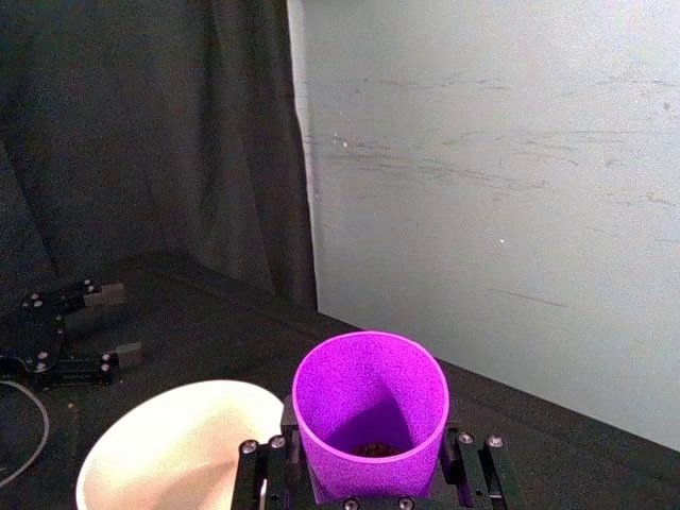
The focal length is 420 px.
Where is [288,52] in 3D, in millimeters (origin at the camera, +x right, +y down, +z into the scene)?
(-97, -391, 801)

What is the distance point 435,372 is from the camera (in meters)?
0.15

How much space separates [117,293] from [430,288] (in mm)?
560

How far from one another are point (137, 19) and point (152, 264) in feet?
1.39

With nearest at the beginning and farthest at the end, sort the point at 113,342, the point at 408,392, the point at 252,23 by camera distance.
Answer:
the point at 408,392 < the point at 113,342 < the point at 252,23

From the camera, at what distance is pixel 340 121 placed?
2.666 ft

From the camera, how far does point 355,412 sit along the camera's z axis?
0.549ft

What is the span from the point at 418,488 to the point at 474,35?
64.9cm

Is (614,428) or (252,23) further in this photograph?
(252,23)

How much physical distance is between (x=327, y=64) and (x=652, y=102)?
52.5 cm

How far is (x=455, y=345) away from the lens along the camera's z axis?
808mm

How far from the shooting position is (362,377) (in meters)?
0.16

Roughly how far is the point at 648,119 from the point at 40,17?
0.88m

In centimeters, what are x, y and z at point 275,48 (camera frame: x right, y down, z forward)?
(-11.9, -38.9, 78.1)

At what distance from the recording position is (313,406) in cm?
15.8

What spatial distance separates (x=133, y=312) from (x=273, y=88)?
1.582 feet

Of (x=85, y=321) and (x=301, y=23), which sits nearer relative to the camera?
(x=85, y=321)

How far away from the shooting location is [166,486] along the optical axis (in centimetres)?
31.5

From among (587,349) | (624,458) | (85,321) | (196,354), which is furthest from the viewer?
(587,349)

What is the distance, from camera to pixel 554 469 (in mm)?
332

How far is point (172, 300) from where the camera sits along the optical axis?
636mm

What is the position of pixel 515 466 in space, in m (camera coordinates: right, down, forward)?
(0.144, 0.172, 0.338)
